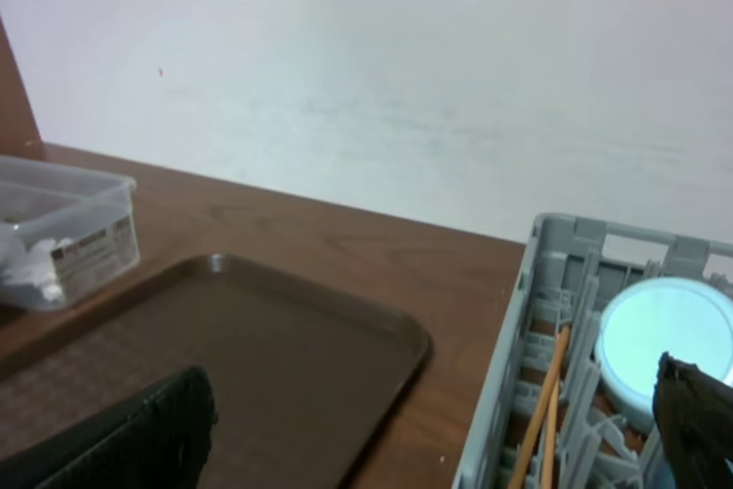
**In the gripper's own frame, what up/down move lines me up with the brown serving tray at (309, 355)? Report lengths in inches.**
7.4 inches down

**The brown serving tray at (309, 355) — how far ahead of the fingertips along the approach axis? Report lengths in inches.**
9.7 inches

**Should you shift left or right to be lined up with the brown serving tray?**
left

